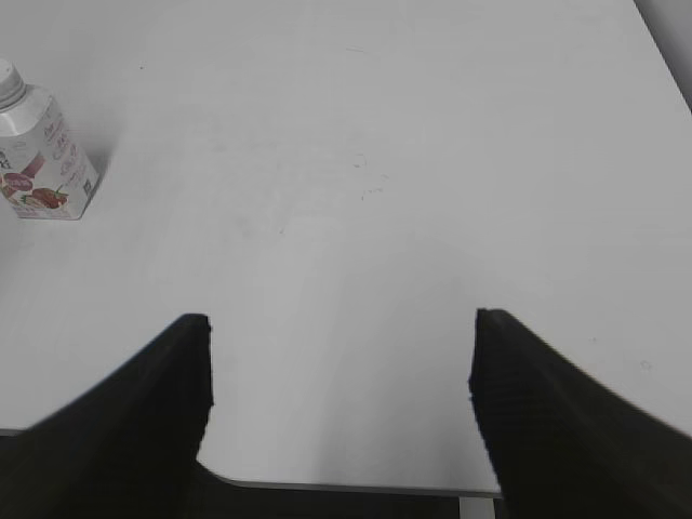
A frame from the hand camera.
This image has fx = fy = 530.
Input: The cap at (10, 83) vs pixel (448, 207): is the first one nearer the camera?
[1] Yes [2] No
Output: [1] Yes
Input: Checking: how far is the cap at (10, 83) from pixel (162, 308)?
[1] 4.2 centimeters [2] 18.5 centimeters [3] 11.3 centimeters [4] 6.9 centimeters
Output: [2] 18.5 centimeters
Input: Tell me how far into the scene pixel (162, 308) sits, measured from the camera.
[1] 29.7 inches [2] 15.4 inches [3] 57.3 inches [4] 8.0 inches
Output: [2] 15.4 inches
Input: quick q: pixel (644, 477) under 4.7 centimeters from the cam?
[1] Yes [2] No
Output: [2] No
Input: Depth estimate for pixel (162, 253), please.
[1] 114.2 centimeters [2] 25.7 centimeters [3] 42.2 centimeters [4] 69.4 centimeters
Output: [3] 42.2 centimeters
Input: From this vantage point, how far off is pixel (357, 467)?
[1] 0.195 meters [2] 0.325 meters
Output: [2] 0.325 meters
